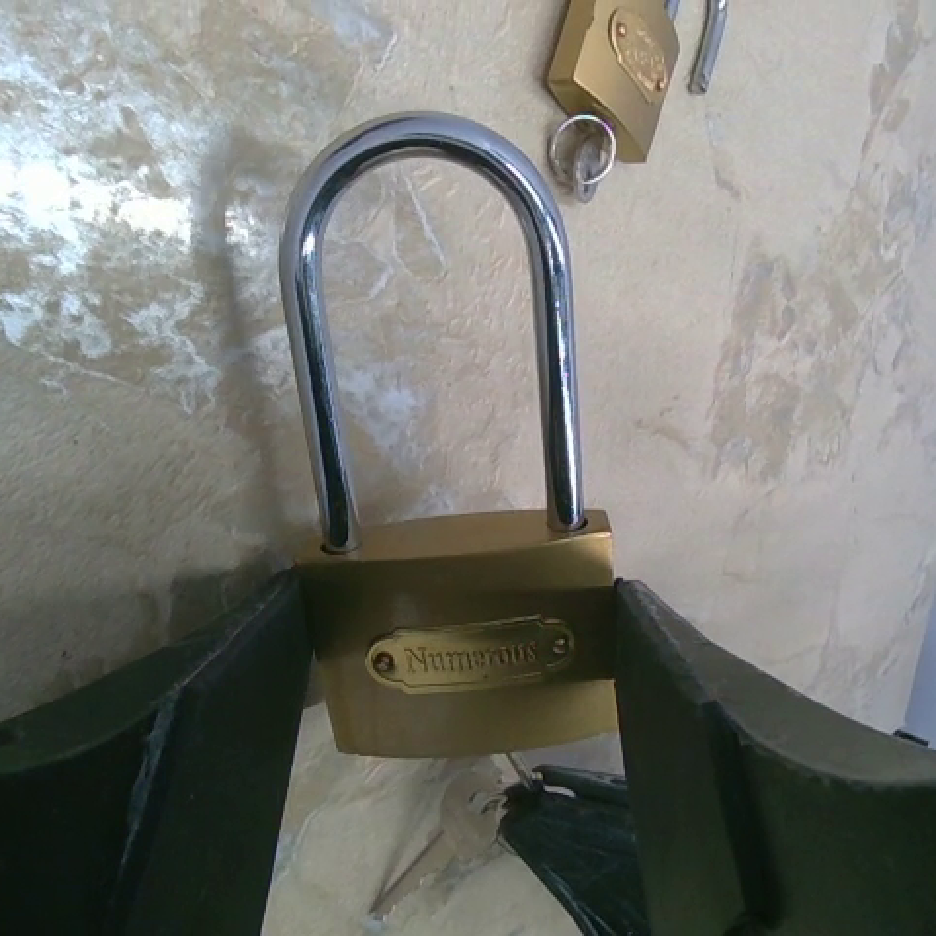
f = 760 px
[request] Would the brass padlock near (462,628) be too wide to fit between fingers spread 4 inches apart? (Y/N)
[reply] N
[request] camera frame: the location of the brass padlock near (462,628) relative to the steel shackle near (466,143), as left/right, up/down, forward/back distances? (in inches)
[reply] left: 0.1 inches, down: 3.2 inches, forward: 0.6 inches
